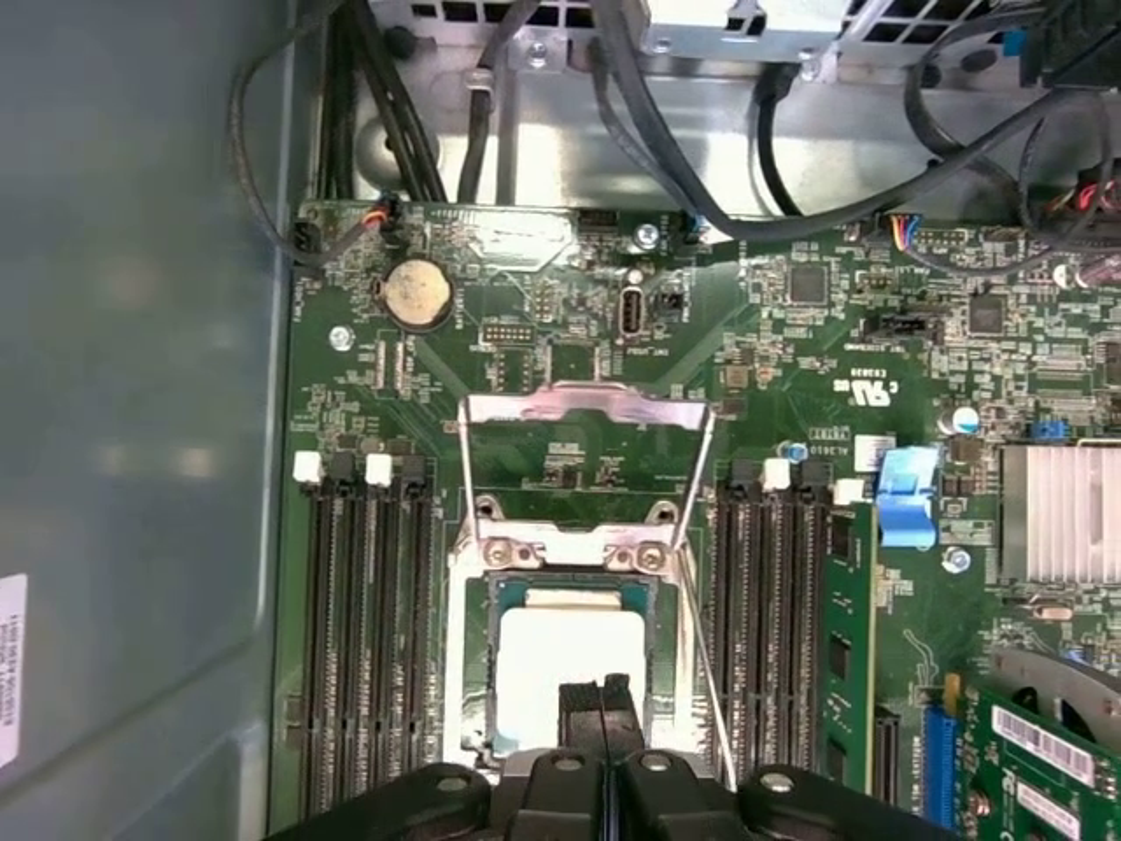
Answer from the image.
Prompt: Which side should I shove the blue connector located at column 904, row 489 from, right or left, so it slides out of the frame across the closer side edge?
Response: left

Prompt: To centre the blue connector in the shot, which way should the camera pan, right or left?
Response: right

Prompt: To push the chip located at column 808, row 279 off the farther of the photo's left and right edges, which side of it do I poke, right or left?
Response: right

